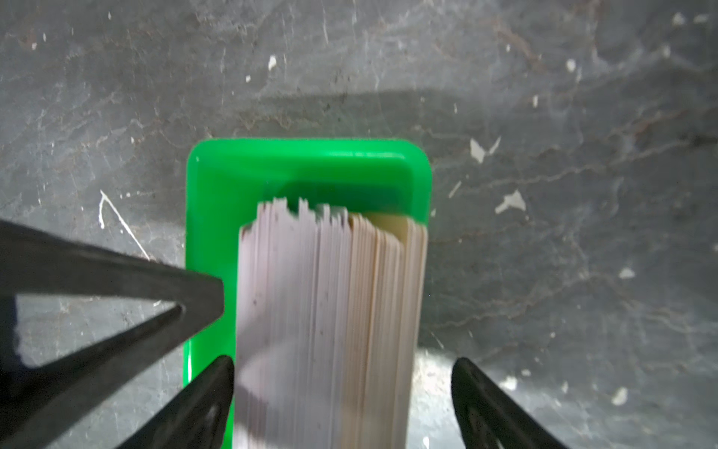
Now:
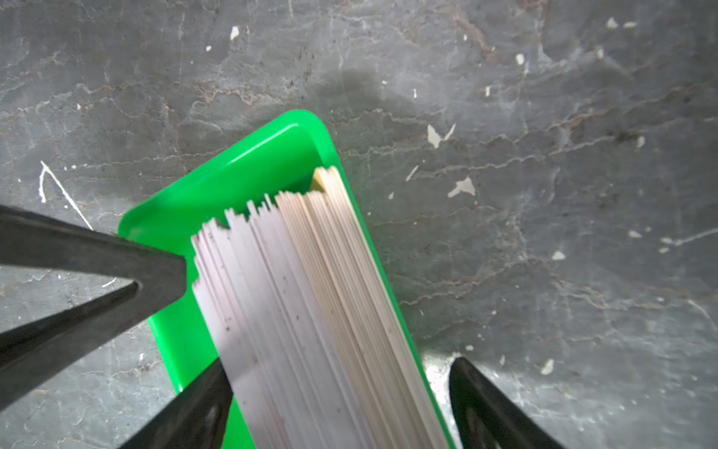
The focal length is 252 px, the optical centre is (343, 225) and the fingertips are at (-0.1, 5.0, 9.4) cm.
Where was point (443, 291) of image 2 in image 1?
[493, 312]
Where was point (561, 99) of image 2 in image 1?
[622, 104]
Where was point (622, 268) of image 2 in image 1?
[706, 287]
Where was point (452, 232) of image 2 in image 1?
[501, 249]
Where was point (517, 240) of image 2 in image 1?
[577, 257]
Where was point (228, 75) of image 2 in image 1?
[267, 102]
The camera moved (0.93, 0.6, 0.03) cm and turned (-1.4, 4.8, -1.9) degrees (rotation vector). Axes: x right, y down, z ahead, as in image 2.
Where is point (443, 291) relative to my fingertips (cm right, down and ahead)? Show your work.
Same point in image 1: (493, 312)
Lens distortion: small
Corrected for the turn = (493, 312) rotated by (1.4, -4.8, 1.9) degrees = (462, 306)
Parallax in x = 462 - 443 = 19 px
Pixels from centre = 462 - 343 = 119 px
Depth = (focal length * move right - pixels from centre * move ahead) / parallax = (252 * 0.93 - 119 * 0.03) / 19 = (234.36 - 3.57) / 19 = 230.79 / 19 = 12.1 cm
Right of the camera ~ 4.8 cm
Down from the camera ~ 3.0 cm
Offset = (right, down, depth) - fingertips = (4.8, 3.0, 12.1) - (-0.1, 5.0, 9.4) = (4.9, -2.0, 2.7) cm
Between the fingers? no
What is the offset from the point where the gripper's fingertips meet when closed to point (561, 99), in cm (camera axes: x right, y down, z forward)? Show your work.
Same point in image 1: (622, 104)
Lens distortion: small
Corrected for the turn = (622, 104) rotated by (1.4, -4.8, 1.9) degrees = (585, 115)
Parallax in x = 585 - 561 = 24 px
Pixels from centre = 585 - 343 = 242 px
Depth = (focal length * move right - pixels from centre * move ahead) / parallax = (252 * 0.93 - 242 * 0.03) / 24 = (234.36 - 7.26) / 24 = 227.1 / 24 = 9.5 cm
Right of the camera ~ 8.2 cm
Down from the camera ~ -4.4 cm
Offset = (right, down, depth) - fingertips = (8.2, -4.4, 9.5) - (-0.1, 5.0, 9.4) = (8.3, -9.4, 0.1) cm
Between the fingers? no
